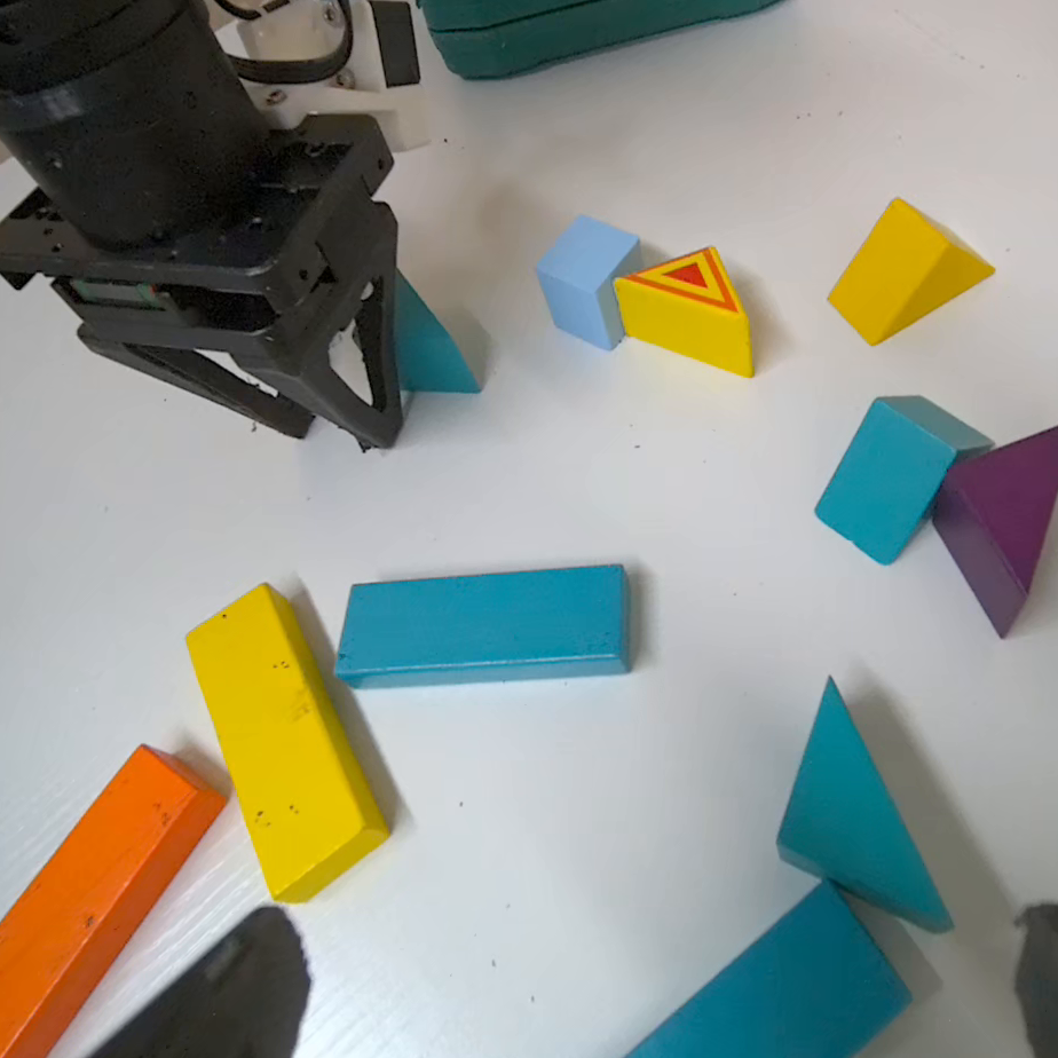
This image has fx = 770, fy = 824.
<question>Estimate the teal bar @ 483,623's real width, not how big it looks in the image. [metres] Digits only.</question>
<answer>0.031</answer>
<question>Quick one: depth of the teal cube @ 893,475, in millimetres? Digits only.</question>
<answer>234</answer>
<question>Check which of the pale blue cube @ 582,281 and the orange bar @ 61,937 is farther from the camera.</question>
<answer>pale blue cube</answer>
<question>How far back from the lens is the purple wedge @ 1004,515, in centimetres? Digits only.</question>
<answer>21.1</answer>
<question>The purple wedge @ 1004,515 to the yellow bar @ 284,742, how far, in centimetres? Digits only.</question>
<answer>21.6</answer>
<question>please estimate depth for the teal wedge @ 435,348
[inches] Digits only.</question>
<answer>11.4</answer>
